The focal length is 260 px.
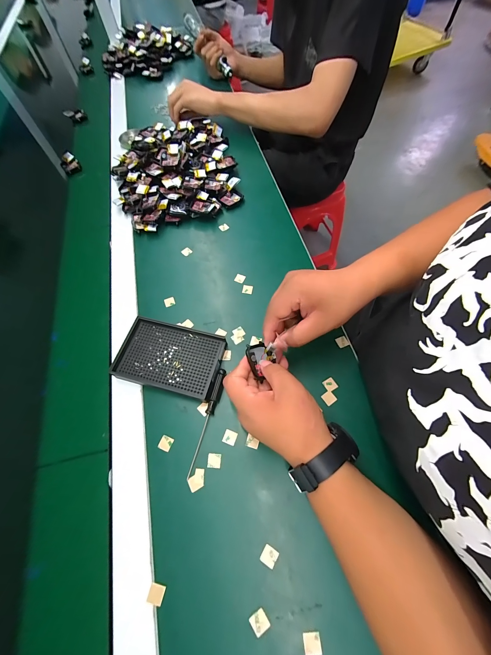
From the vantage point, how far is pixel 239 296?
0.417 metres

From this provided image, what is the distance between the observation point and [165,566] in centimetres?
27.1

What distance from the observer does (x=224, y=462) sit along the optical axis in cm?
31.2

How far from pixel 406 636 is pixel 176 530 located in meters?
0.216

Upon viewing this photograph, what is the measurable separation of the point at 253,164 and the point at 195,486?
0.604 metres

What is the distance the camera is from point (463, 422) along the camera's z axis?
178 millimetres

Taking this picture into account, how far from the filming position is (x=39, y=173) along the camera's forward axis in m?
1.160

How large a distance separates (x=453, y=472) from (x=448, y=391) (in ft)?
0.186

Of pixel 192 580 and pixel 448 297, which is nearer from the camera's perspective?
pixel 448 297

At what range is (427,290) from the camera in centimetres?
25.3

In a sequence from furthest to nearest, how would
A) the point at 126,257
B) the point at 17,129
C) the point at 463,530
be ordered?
1. the point at 17,129
2. the point at 126,257
3. the point at 463,530

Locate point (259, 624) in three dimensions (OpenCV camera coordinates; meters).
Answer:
(0.014, 0.283, 0.247)

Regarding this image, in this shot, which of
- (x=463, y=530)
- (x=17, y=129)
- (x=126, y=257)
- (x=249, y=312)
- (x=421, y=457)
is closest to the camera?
(x=463, y=530)

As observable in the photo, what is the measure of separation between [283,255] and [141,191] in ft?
0.984

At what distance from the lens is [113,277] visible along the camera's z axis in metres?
0.457

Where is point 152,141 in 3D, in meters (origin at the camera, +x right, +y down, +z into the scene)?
(-0.202, -0.405, 0.564)

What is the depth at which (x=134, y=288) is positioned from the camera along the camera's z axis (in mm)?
429

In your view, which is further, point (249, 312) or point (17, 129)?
point (17, 129)

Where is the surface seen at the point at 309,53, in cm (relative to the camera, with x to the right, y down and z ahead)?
(15.5, -66.6, 63.0)

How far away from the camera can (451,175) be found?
5.309 ft

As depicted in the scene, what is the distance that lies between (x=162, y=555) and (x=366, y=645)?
20.8 centimetres

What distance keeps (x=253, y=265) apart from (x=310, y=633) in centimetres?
44.4

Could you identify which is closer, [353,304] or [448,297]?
[448,297]
